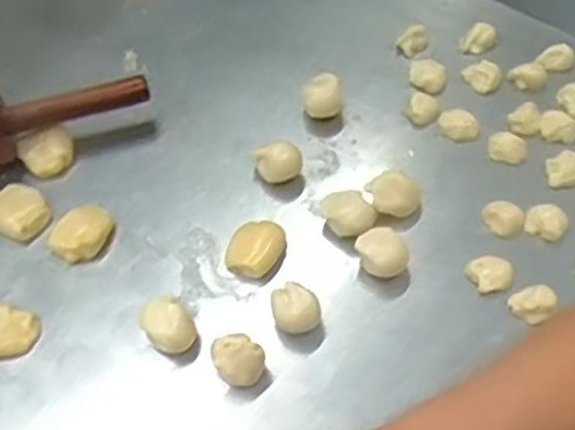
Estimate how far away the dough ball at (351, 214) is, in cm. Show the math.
Edges: (330, 193), (360, 235)
True span ≈ 3.7 cm
Span in the image = sqrt((360 - 330)^2 + (235 - 193)^2) = 52 px
Focal length ≈ 740 px
Distance = focal length * true span / span in the image = 740 * 3.7 / 52 = 52.7 cm
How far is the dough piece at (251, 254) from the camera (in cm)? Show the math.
Edges: (225, 251), (286, 250)
True span ≈ 4.3 cm
Span in the image = sqrt((286 - 225)^2 + (251 - 250)^2) = 61 px
Distance = focal length * true span / span in the image = 740 * 4.3 / 61 = 52.2 cm
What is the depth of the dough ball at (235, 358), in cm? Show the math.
Edges: (238, 333), (238, 389)
True span ≈ 3.6 cm
Span in the image = 389 - 333 = 56 px
Distance = focal length * true span / span in the image = 740 * 3.6 / 56 = 47.6 cm
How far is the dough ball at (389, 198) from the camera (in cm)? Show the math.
Edges: (365, 192), (420, 192)
True span ≈ 4.0 cm
Span in the image = 420 - 365 = 55 px
Distance = focal length * true span / span in the image = 740 * 4.0 / 55 = 53.8 cm
